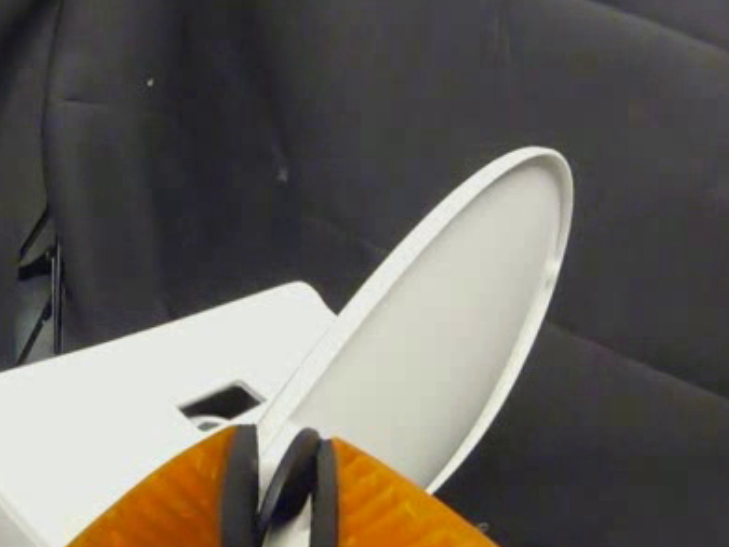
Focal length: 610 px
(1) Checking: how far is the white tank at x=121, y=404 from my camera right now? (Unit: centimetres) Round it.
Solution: In this image, the depth of the white tank at x=121, y=404 is roughly 38 centimetres.
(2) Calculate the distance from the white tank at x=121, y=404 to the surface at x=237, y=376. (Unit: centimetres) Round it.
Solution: The distance of the white tank at x=121, y=404 from the surface at x=237, y=376 is about 10 centimetres.
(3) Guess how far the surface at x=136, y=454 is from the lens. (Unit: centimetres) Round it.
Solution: The z-distance from the camera to the surface at x=136, y=454 is 35 centimetres.
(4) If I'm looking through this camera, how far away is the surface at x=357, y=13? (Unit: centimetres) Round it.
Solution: The surface at x=357, y=13 has a depth from the camera of 71 centimetres.
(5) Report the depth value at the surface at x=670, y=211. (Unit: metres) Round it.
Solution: The distance from the camera to the surface at x=670, y=211 is 0.60 metres.
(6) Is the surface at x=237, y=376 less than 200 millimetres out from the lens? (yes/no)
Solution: No
